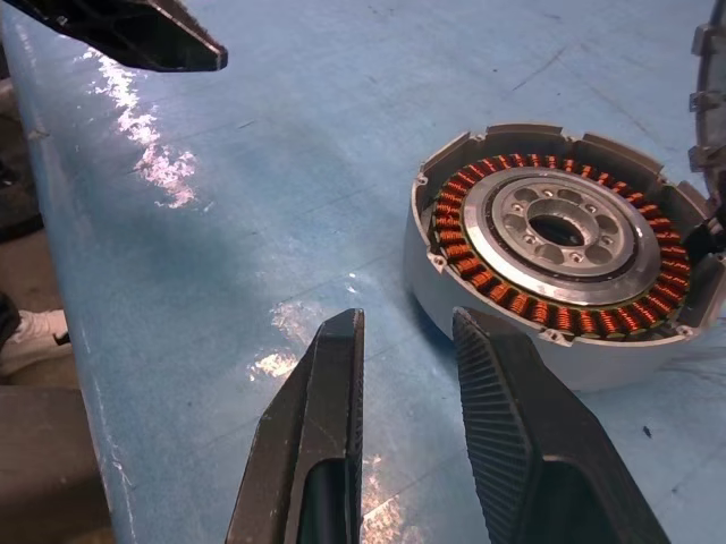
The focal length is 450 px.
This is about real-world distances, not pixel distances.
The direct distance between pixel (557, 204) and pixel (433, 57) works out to 152 millimetres.
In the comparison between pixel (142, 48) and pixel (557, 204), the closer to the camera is pixel (142, 48).
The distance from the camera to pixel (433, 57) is 260 millimetres.
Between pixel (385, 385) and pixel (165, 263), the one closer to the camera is pixel (385, 385).
